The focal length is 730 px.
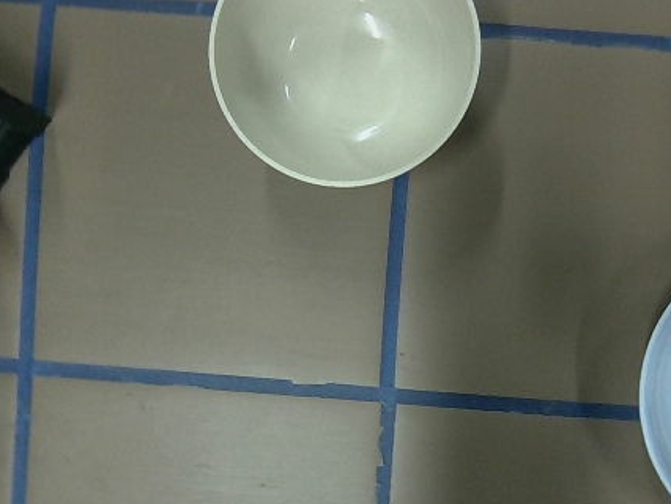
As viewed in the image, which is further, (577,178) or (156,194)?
(156,194)

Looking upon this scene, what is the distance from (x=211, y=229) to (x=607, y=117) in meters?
0.27

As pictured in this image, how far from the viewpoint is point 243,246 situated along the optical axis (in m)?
0.49

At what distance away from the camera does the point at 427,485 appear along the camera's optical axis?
464mm

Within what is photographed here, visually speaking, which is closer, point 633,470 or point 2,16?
point 633,470

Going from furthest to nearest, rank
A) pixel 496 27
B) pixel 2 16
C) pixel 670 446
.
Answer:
pixel 2 16
pixel 496 27
pixel 670 446

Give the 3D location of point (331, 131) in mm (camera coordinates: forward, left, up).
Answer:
(471, 2, 76)

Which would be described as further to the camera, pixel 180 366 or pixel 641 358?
pixel 180 366

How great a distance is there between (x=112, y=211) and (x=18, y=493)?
0.20m

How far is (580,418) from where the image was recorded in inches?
17.87

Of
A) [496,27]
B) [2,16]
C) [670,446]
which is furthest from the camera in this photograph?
[2,16]

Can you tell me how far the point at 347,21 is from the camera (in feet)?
1.54

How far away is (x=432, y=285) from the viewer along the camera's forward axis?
470mm

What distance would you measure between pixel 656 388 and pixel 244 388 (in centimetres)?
26.3

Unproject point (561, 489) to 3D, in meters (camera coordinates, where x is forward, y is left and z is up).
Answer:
(0.453, -0.145, -0.153)

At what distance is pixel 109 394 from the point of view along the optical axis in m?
0.49

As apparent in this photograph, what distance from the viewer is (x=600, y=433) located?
1.482 feet

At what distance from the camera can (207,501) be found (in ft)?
1.58

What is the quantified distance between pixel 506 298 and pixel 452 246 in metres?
0.05

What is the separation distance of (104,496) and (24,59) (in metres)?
0.29

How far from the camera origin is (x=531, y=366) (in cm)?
45.9

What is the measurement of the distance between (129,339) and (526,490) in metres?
0.28

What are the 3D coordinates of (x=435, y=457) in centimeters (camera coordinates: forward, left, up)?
(46.4, -6.5, -13.3)
